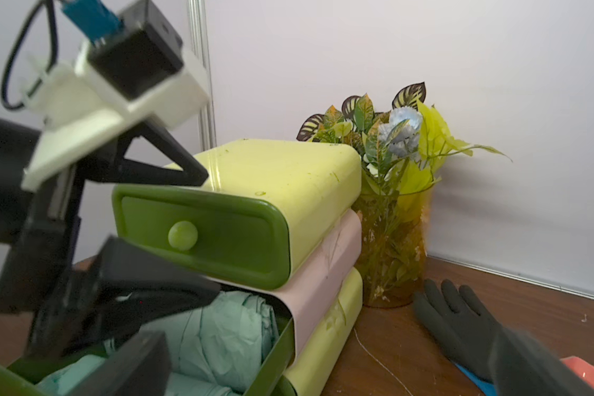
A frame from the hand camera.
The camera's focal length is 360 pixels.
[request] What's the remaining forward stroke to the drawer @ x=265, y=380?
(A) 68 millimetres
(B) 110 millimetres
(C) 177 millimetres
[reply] B
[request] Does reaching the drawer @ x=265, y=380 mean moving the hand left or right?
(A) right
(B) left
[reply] B
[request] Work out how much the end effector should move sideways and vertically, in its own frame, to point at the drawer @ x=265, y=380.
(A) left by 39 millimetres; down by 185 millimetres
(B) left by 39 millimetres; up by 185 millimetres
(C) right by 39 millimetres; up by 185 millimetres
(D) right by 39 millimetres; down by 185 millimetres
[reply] A
